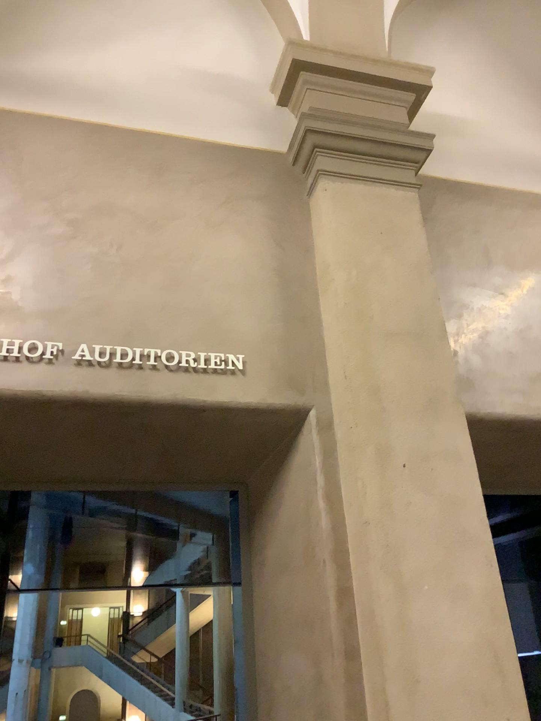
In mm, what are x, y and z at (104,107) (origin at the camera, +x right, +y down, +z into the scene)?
(-850, -1267, 3092)

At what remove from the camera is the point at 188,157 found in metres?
3.10

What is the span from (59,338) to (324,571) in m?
1.41

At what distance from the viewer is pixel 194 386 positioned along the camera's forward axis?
8.28ft

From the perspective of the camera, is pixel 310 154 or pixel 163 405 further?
pixel 310 154

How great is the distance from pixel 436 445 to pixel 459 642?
73cm

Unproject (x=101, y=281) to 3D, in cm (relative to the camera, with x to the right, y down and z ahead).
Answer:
(-73, -31, 262)

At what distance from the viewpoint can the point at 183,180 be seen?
3.01 metres

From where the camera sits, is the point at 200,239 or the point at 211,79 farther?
the point at 211,79

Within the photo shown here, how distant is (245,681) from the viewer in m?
2.73

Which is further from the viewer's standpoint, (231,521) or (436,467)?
(231,521)

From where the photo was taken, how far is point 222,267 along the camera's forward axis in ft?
9.31

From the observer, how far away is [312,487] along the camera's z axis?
2.49 metres

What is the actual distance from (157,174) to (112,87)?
614 millimetres

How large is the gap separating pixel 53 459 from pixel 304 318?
50.7 inches

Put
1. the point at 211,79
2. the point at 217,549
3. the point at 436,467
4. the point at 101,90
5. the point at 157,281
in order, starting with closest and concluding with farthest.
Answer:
the point at 436,467
the point at 157,281
the point at 217,549
the point at 101,90
the point at 211,79

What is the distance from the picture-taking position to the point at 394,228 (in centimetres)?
298

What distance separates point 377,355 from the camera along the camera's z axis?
2.60 metres

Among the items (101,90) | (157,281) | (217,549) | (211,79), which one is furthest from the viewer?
(211,79)

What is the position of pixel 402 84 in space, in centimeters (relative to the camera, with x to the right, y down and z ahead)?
(75, -150, 336)

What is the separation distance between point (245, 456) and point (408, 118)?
2099mm

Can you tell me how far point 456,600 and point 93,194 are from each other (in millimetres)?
2322

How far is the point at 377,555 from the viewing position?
220 centimetres
